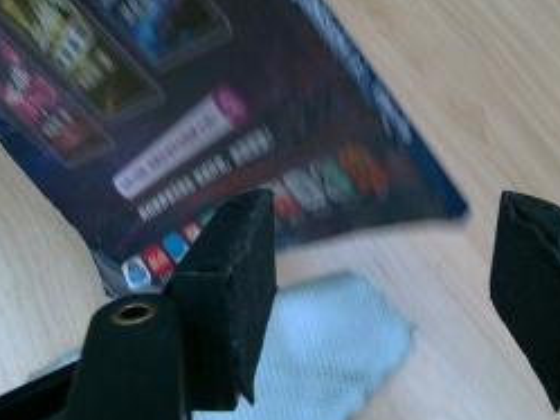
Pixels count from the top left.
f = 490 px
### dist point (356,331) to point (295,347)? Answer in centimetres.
Approx. 3.3 centimetres

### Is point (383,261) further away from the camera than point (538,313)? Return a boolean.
True

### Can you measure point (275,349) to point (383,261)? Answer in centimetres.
Approx. 7.7 centimetres

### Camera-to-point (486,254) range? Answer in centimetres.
Approx. 27.9 centimetres

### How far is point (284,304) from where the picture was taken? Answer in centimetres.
Approx. 25.7 centimetres

